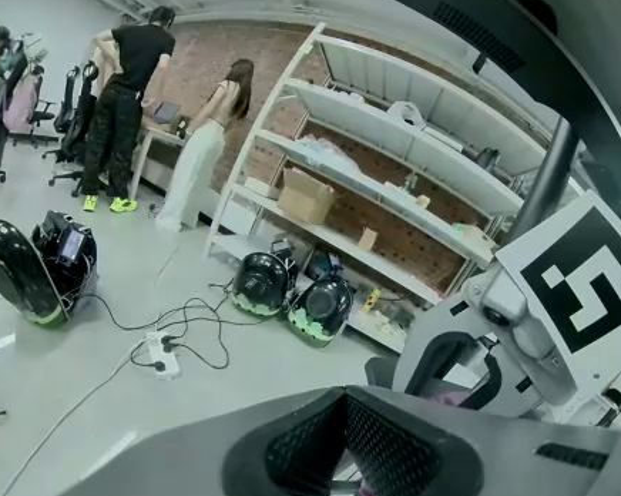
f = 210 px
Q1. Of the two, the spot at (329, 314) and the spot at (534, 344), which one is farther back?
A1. the spot at (329, 314)

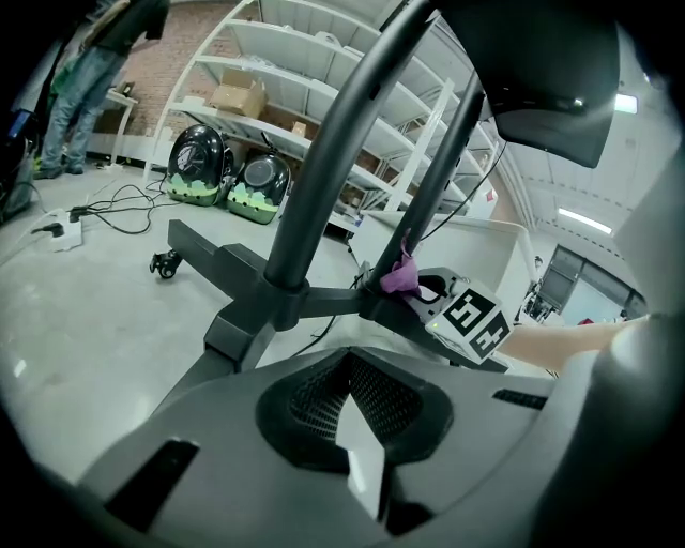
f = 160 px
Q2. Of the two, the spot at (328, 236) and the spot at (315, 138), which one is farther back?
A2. the spot at (328, 236)

